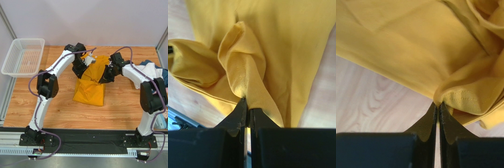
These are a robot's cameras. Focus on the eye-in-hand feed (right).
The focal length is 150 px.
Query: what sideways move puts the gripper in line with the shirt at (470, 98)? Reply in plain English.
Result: I need to move sideways to line up with the shirt at (470, 98), and the move is 2.9 centimetres to the right.
